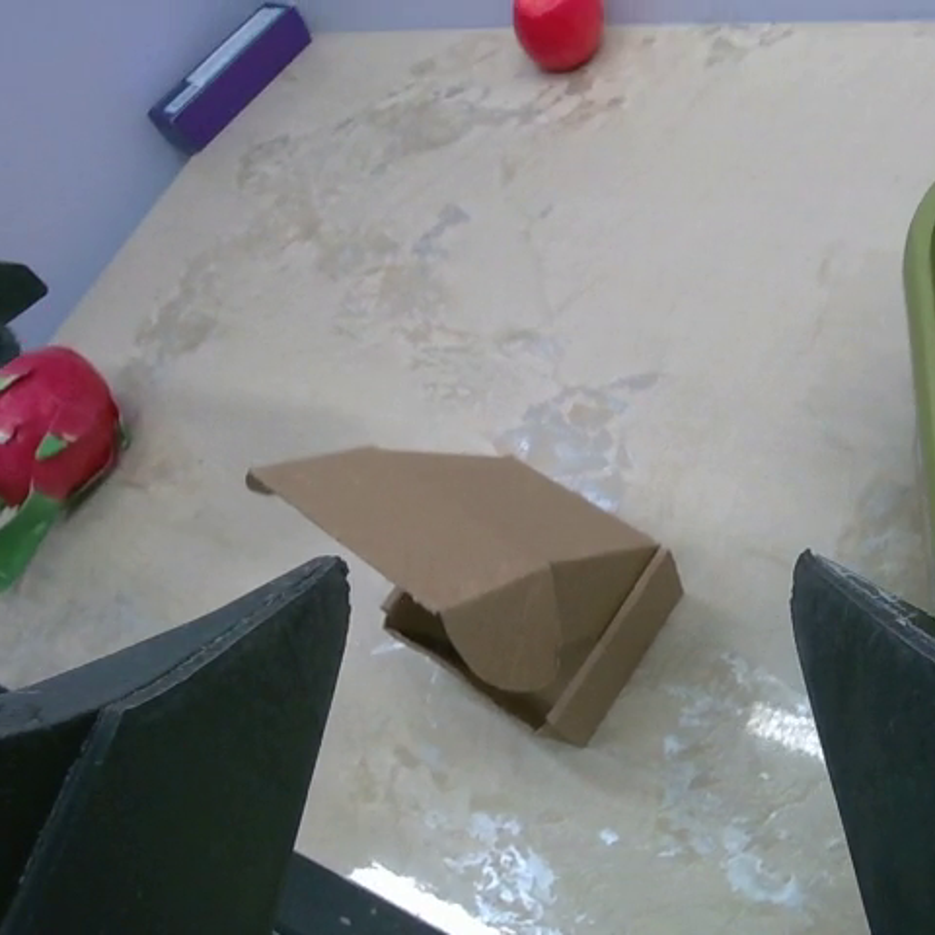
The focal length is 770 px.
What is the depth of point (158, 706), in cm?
8.2
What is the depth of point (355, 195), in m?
0.673
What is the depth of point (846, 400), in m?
0.451
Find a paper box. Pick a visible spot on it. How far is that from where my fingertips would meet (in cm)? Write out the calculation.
Where the fingertips would meet: pixel (565, 571), depth ~ 14.9 cm
Paper box: pixel (532, 593), depth ~ 27.7 cm
Ahead = object depth - fingertip depth = 27.7 - 14.9 = 12.8 cm
Right of the fingertips ~ -1.3 cm
Down from the fingertips ~ 2.3 cm
Straight-line distance = sqrt(ahead**2 + right**2 + down**2) = sqrt(12.8**2 + (-1.3)**2 + 2.3**2) = 13.1 cm
